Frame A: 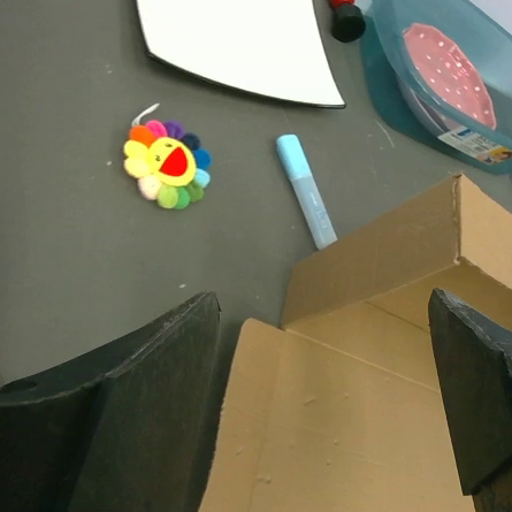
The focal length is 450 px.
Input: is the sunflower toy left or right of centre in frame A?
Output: left
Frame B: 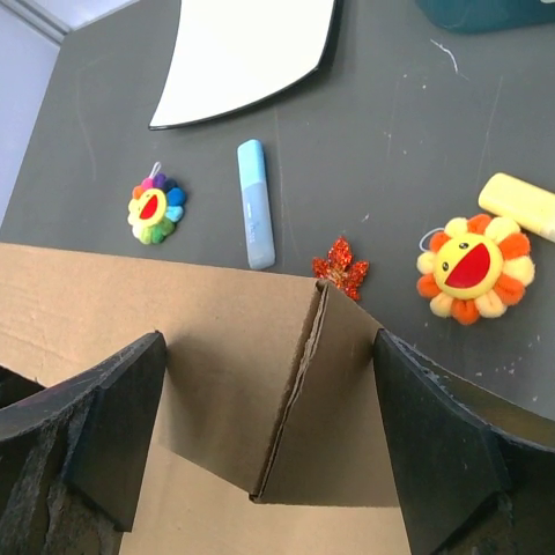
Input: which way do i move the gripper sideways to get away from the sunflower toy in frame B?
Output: left
